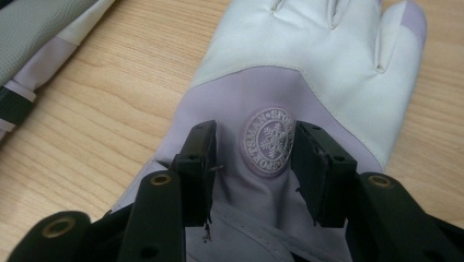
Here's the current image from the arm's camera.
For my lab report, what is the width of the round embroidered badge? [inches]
About 0.8 inches.
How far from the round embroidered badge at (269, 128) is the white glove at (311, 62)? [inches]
About 1.5 inches.
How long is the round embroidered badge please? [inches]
About 1.1 inches.
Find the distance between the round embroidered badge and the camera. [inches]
About 3.8 inches.
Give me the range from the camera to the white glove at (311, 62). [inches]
About 4.2 inches.
